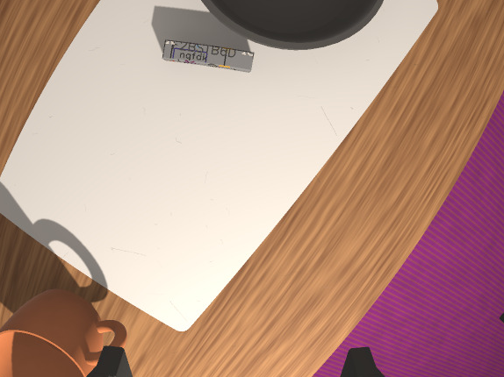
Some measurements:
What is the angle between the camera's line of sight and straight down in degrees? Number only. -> 16
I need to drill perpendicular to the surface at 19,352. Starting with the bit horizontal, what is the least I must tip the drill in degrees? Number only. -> 5
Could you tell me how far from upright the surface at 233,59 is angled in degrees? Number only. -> 90
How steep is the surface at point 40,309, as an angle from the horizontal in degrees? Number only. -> 87
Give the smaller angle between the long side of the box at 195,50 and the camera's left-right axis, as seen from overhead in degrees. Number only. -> 10
